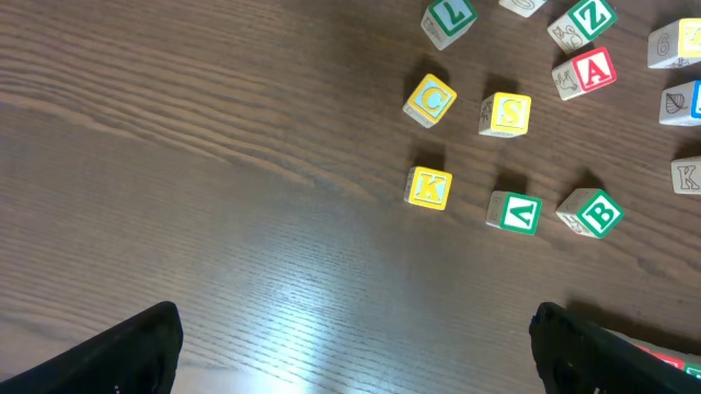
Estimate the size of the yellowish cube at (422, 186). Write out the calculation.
Physical size ≈ 3.3 cm
Edges: (408, 183), (448, 192)
Size in pixels = √((448 - 408)² + (192 - 183)²) = 41 px
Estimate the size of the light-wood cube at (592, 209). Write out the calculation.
Physical size ≈ 3.9 cm
Edges: (573, 229), (608, 195)
Size in pixels = √((608 - 573)² + (229 - 195)²) = 49 px
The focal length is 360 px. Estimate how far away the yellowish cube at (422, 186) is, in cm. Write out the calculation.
Distance from the camera = focal length · physical size / size in pixels = 360 · 3.3 / 41 = 29.0 cm
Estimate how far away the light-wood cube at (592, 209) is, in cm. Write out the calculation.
Distance from the camera = focal length · physical size / size in pixels = 360 · 3.9 / 49 = 28.7 cm
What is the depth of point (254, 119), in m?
0.314
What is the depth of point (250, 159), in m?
0.315
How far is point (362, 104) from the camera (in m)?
0.313
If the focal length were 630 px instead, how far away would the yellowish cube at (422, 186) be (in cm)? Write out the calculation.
Distance from the camera = focal length · physical size / size in pixels = 630 · 3.3 / 41 = 50.7 cm
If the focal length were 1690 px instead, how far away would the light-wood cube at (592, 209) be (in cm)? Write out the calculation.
Distance from the camera = focal length · physical size / size in pixels = 1690 · 3.9 / 49 = 134.5 cm
